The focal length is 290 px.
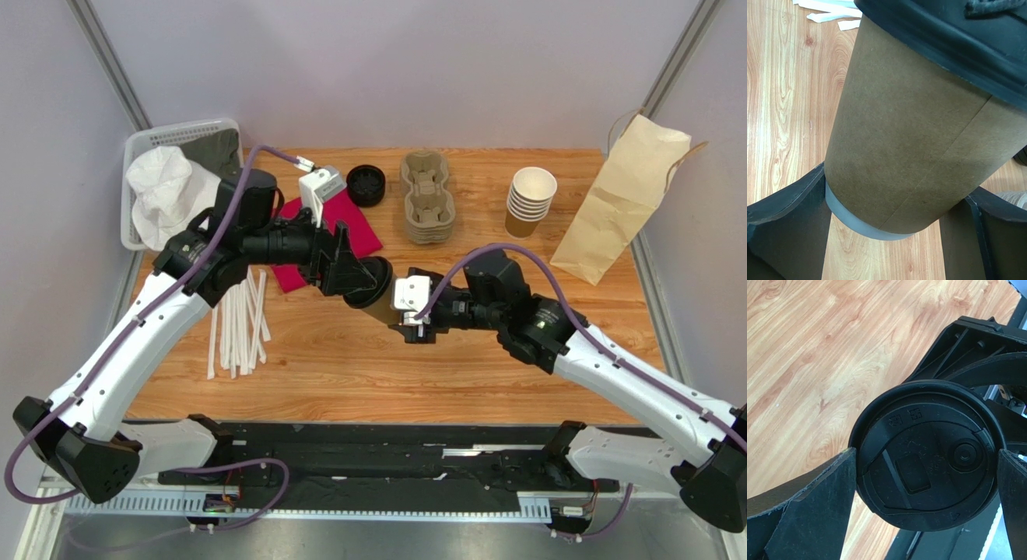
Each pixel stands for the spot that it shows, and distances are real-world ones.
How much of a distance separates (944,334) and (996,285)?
1.722ft

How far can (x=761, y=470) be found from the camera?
404 millimetres

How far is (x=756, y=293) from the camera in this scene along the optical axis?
1.465 ft

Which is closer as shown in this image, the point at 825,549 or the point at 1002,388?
the point at 825,549

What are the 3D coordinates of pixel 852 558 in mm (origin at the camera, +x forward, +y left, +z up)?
(419, 48, -197)

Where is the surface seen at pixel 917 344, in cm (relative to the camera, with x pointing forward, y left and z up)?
(52.7, -5.8, 13.8)

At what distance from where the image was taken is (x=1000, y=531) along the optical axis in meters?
0.503

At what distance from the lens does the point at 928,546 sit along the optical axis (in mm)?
456

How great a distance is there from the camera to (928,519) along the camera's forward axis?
0.155 meters

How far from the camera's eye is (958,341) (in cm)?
19.9

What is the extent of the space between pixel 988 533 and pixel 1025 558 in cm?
44.2

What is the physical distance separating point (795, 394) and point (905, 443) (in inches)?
12.85

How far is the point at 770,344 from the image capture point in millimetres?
439

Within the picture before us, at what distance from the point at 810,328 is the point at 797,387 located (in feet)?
0.317

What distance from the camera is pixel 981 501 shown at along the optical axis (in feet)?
0.485

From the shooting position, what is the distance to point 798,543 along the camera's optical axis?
0.283 feet

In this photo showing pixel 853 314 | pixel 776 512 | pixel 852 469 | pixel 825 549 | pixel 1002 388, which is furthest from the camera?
pixel 853 314

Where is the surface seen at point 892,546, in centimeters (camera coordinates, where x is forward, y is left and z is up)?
(44.5, -1.0, -19.5)

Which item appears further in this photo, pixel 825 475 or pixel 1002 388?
pixel 1002 388

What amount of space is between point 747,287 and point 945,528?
1.464 feet

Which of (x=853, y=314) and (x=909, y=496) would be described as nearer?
(x=909, y=496)

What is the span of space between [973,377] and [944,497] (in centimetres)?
7.8

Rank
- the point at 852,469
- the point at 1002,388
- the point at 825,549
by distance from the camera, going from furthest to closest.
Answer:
the point at 1002,388, the point at 852,469, the point at 825,549
